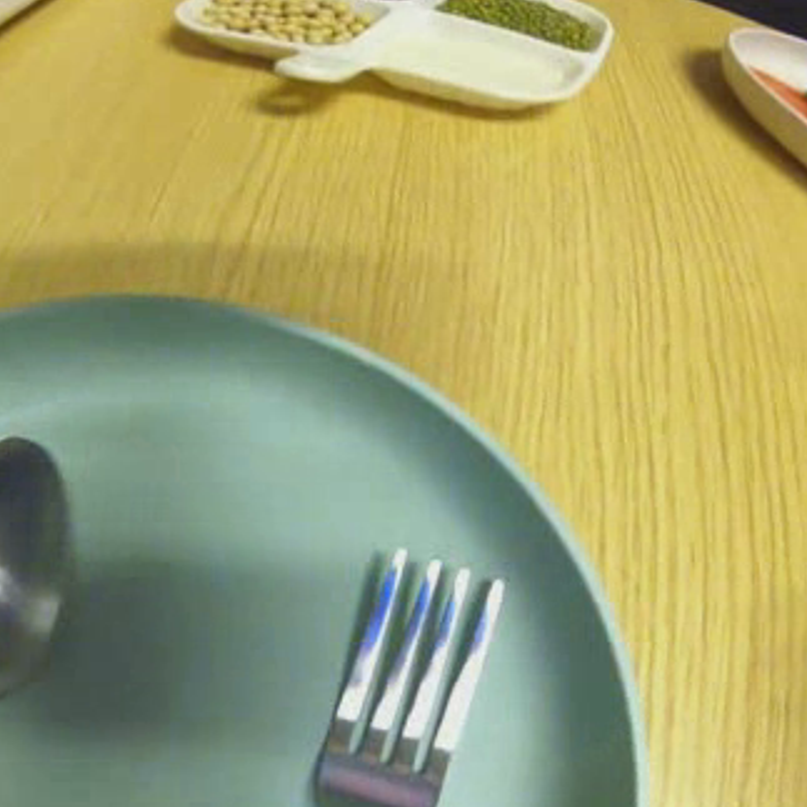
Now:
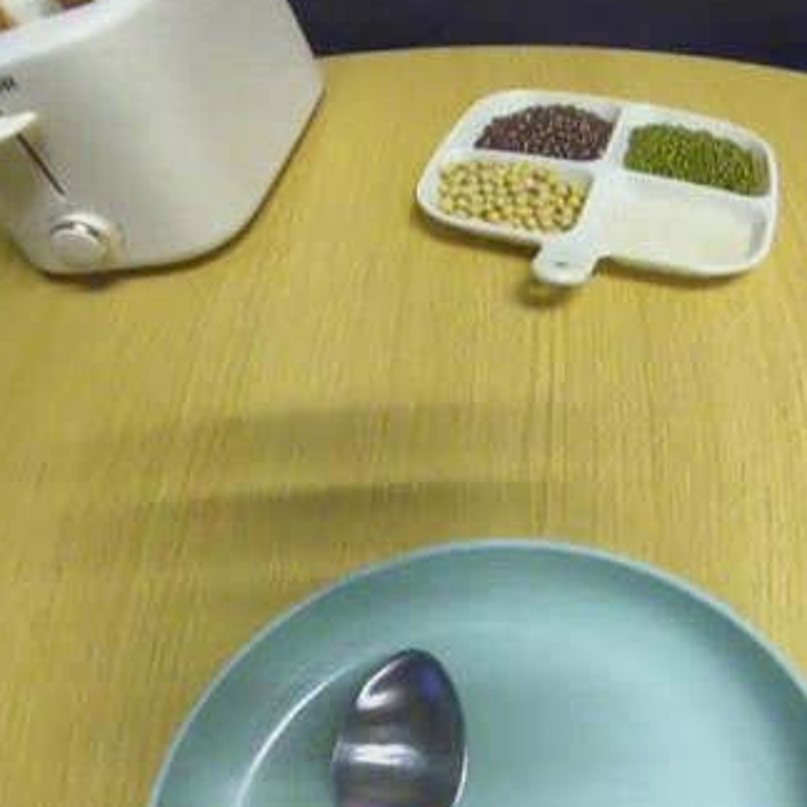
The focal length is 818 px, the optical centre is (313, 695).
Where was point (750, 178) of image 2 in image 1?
[578, 39]
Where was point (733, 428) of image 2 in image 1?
[493, 249]
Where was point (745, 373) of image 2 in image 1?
[520, 199]
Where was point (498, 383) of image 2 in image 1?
[203, 177]
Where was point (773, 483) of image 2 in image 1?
[536, 311]
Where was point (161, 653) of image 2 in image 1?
out of view
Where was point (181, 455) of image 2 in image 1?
out of view
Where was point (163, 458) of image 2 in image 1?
out of view
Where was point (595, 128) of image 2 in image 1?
out of view
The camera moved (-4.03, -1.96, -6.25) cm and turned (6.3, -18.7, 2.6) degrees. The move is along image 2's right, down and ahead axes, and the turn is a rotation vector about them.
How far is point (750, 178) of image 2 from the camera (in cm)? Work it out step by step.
Same point in image 1: (578, 39)
Lens distortion: too large to triangulate
Depth by eye ~ 26.9 cm
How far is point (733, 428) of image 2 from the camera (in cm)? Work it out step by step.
Same point in image 1: (493, 249)
Lens distortion: too large to triangulate
Depth by eye ~ 24.7 cm
